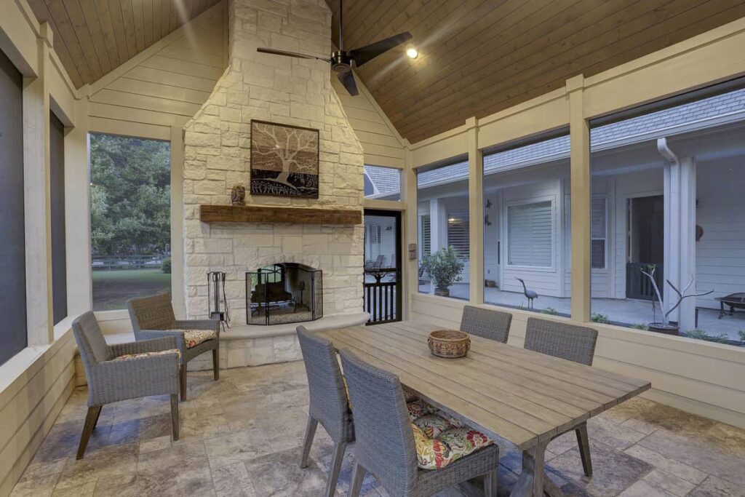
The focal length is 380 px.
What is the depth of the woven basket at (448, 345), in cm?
226.2
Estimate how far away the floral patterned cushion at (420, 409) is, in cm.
212.1
